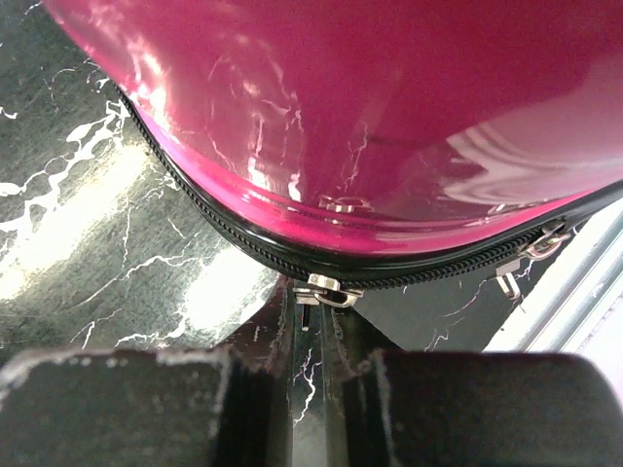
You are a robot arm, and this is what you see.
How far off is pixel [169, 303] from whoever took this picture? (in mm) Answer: 220 millimeters
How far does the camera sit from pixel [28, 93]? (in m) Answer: 0.223 meters
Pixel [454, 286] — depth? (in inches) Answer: 9.1 inches
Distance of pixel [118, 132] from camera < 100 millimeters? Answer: no
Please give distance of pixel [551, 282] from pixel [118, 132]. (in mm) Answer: 284 millimeters
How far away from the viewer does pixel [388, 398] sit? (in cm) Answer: 3.7 centimeters
